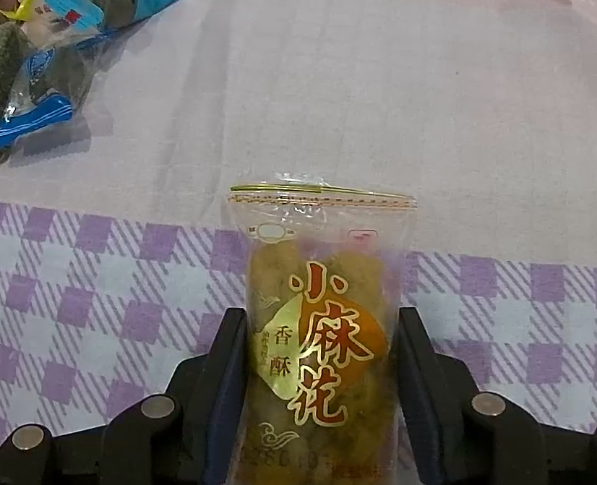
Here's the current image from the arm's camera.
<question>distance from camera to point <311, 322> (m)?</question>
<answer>roughly 0.106 metres</answer>
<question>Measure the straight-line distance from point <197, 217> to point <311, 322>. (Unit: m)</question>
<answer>roughly 0.055 metres</answer>
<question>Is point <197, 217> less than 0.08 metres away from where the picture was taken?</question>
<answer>no</answer>
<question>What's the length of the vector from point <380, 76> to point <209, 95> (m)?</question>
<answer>roughly 0.063 metres</answer>
